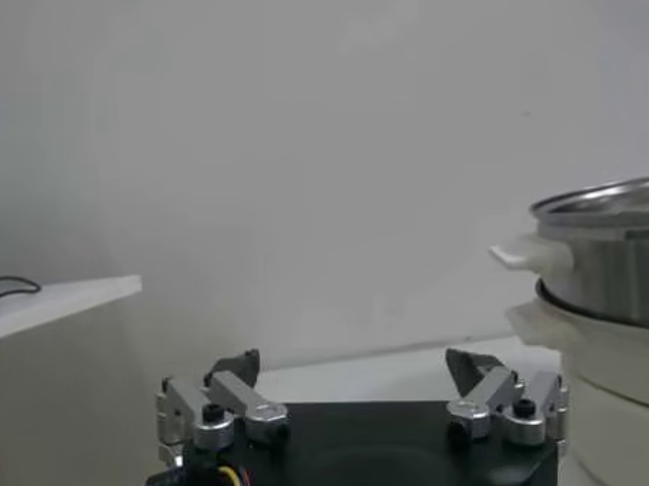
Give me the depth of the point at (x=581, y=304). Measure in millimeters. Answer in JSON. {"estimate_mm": 322}
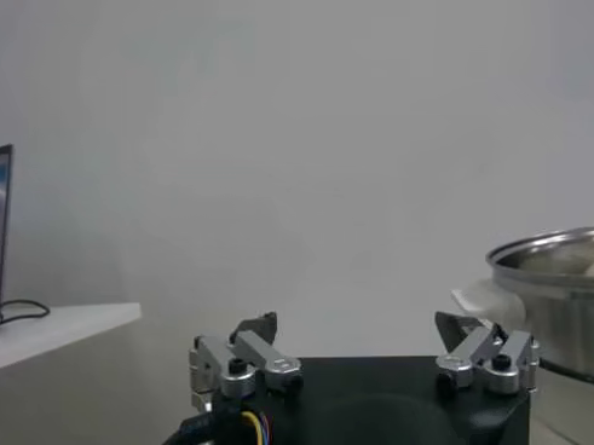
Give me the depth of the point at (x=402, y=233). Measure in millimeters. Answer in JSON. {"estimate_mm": 676}
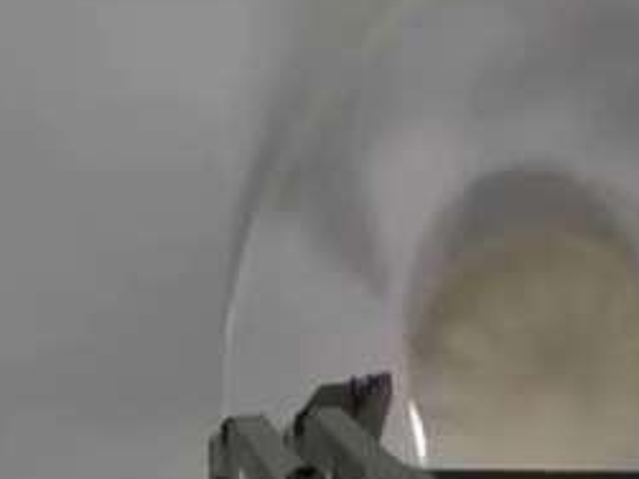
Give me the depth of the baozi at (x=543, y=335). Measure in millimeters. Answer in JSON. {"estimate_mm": 260}
